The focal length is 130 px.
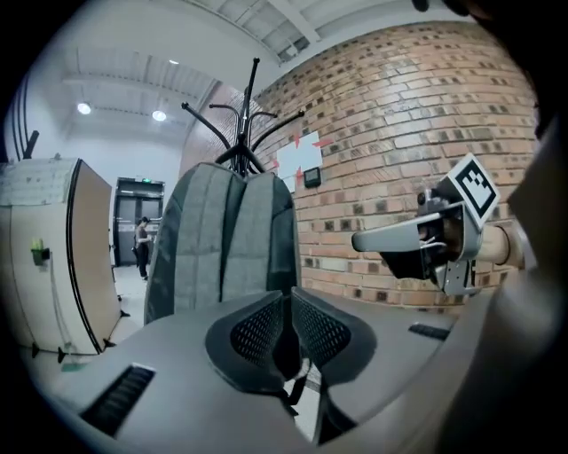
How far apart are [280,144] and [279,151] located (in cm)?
4.4

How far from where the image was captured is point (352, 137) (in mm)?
502

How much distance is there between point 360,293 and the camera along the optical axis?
19.10 inches

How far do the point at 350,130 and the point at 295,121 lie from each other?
0.37 meters

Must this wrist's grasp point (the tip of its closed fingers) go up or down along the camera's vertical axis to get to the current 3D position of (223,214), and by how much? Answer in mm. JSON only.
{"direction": "up", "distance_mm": 72}

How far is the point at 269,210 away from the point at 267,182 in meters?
0.07

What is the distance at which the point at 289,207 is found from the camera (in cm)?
26.9

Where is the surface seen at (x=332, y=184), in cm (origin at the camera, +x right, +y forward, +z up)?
(21.6, 57.9, 18.8)

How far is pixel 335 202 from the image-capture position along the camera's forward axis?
1.867 feet

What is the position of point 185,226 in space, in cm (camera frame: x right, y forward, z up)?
(-14.8, 17.3, -0.1)

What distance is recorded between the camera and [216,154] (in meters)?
1.49

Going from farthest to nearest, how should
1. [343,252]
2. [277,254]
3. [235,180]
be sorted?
[343,252] > [235,180] > [277,254]

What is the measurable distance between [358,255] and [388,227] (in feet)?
1.46

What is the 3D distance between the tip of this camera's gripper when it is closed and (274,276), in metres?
0.10

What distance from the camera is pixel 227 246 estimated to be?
196mm

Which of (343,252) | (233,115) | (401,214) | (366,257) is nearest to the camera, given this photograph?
(401,214)

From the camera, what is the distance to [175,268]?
0.519 ft

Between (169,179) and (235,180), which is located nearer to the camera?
(235,180)

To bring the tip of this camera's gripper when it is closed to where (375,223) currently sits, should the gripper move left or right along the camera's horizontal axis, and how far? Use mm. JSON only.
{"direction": "right", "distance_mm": 344}

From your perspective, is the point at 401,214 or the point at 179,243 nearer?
the point at 179,243

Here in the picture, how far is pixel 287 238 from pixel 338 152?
21.01 inches

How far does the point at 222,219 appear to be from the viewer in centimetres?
19.8

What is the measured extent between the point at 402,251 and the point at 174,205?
0.32 meters

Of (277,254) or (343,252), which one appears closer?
(277,254)

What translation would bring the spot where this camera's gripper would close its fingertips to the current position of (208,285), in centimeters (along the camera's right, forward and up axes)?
(-11.2, 4.9, -2.7)

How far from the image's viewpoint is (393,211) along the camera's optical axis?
0.42 meters

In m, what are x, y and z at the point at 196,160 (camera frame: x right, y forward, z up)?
(-1.761, 2.225, 1.314)
